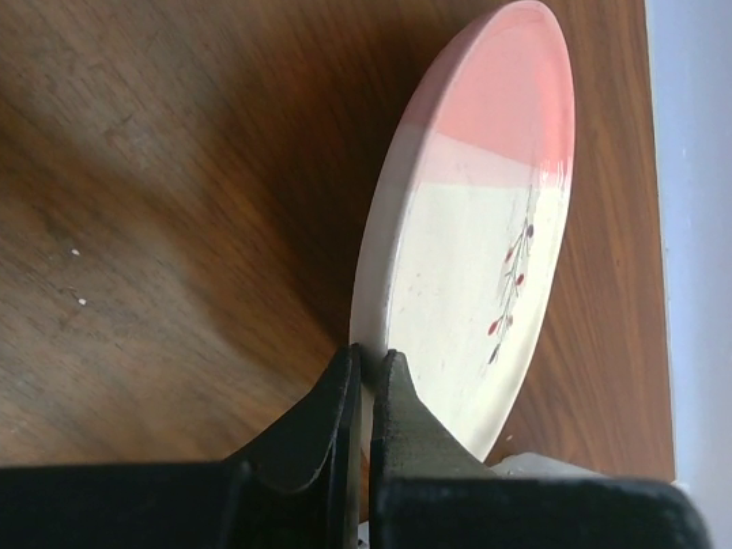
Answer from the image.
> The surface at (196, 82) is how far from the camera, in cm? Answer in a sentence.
The distance between the lens and the surface at (196, 82) is 17.5 centimeters.
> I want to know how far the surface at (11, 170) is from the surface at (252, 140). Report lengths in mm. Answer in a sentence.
In the real scene, the surface at (11, 170) and the surface at (252, 140) are separated by 73 millimeters, point to point.
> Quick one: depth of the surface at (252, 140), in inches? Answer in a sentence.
Along the camera's viewing axis, the surface at (252, 140) is 7.6 inches out.
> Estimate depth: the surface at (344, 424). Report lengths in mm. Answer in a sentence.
The surface at (344, 424) sits 91 millimeters from the camera.
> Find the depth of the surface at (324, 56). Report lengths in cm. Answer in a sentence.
The surface at (324, 56) sits 19.8 centimeters from the camera.
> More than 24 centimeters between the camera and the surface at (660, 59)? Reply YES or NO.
YES
